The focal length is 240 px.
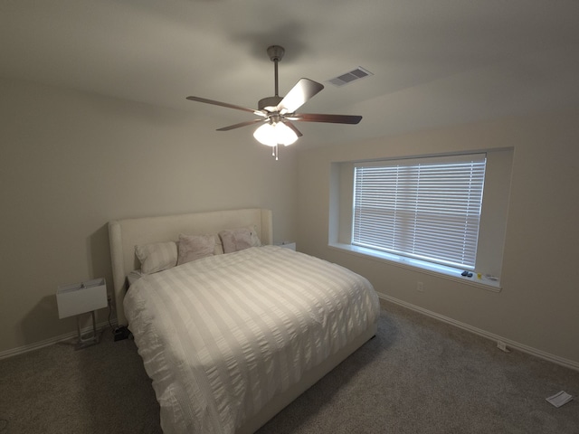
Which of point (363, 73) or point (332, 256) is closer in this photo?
point (363, 73)

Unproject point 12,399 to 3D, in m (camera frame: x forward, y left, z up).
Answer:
(1.73, 2.01, -1.32)

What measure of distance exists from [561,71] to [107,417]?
154 inches

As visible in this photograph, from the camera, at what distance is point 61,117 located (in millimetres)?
2266

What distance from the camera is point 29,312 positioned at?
226cm

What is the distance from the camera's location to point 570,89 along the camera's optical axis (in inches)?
69.4

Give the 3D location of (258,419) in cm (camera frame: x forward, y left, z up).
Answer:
(147, 19, -125)

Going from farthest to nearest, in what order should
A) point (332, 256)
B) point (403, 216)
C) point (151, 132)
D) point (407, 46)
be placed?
point (332, 256)
point (403, 216)
point (151, 132)
point (407, 46)

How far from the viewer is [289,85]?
2207 millimetres

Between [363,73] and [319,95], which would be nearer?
[363,73]

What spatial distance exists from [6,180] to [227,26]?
7.69ft

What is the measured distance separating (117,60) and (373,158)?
2.86 meters

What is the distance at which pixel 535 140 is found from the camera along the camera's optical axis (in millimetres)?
2061

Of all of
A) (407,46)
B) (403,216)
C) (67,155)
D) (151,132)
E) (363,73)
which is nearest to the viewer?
(407,46)

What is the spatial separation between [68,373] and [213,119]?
9.75 feet

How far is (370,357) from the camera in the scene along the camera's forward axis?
2.15m

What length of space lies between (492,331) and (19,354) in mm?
4540

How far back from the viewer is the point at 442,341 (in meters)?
2.38

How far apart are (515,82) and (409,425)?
260 centimetres

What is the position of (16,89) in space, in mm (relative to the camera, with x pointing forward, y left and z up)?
(2072, 2362, 1109)

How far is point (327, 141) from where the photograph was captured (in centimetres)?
362

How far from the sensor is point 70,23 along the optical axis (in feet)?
4.58

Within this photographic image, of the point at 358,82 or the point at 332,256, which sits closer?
the point at 358,82
